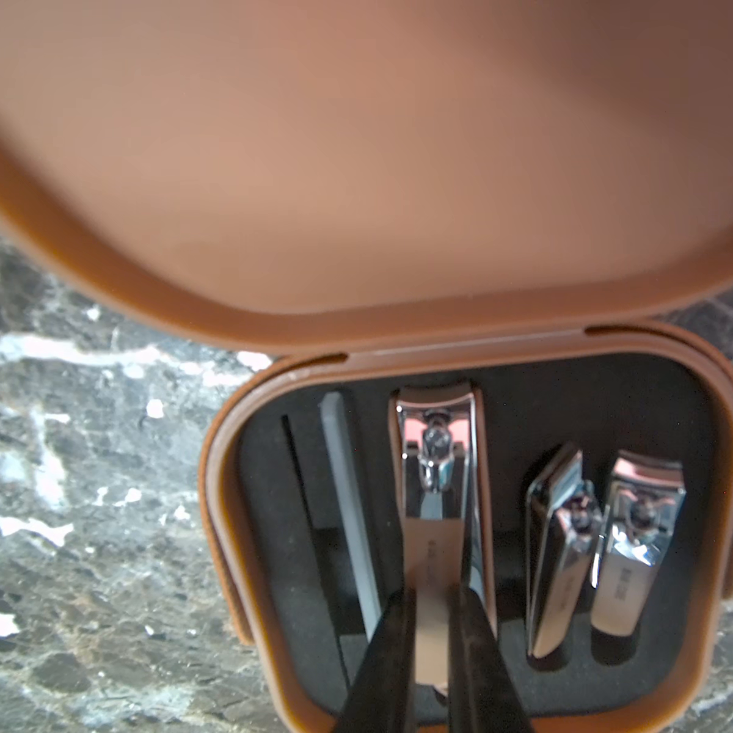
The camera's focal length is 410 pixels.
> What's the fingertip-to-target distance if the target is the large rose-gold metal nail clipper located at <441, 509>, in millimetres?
28 millimeters
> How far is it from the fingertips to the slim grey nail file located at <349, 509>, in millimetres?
31 millimeters
